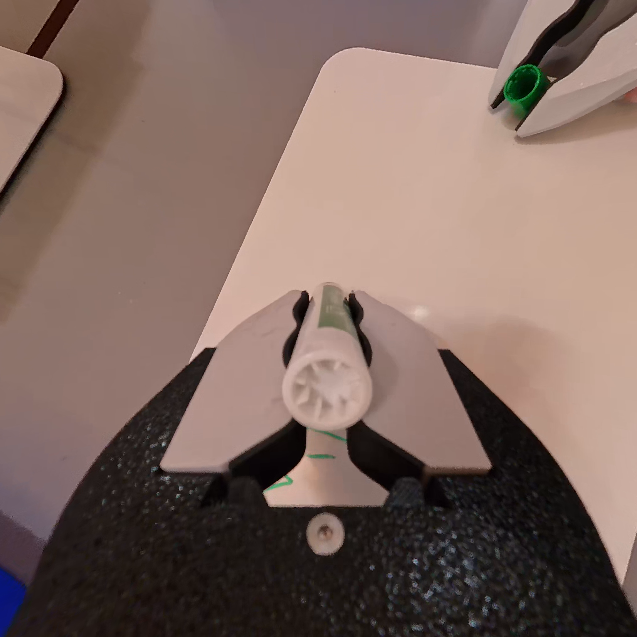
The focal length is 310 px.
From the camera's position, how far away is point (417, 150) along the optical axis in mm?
185

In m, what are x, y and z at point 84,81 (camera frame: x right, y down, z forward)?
(-0.185, -0.187, 0.254)

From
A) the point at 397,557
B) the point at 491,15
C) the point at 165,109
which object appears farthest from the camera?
the point at 165,109

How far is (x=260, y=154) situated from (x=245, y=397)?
18.3 centimetres

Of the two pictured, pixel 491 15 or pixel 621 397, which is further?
pixel 491 15

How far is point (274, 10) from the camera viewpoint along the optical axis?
0.230 m

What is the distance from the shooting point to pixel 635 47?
0.410 ft

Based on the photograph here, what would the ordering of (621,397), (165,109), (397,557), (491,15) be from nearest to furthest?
(397,557) < (621,397) < (491,15) < (165,109)

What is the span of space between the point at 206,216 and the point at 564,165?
212mm

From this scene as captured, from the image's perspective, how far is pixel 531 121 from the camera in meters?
0.159

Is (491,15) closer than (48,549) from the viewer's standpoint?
No

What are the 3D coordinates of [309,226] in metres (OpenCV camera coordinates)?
(-0.005, -0.056, 0.190)

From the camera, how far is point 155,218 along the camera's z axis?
0.703 ft

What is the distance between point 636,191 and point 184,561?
0.781ft

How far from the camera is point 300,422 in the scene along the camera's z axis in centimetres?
6.5

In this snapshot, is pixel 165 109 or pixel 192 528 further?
pixel 165 109

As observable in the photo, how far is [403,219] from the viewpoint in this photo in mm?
179

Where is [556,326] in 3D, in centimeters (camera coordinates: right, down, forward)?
(11.9, 0.4, 15.2)

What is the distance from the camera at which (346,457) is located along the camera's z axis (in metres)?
0.160

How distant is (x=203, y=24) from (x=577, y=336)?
330 mm

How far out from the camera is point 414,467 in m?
0.062

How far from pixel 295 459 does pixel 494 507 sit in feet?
0.139
